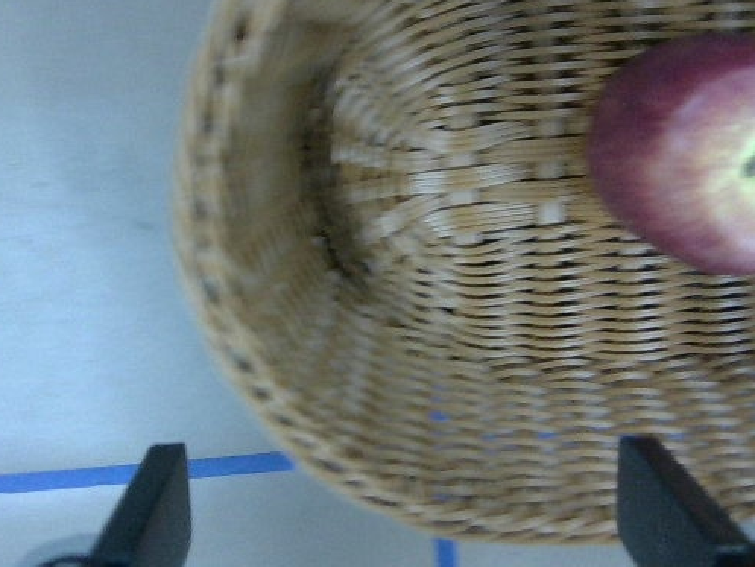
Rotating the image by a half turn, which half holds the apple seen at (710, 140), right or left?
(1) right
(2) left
2
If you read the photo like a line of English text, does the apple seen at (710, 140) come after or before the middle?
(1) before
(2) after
2
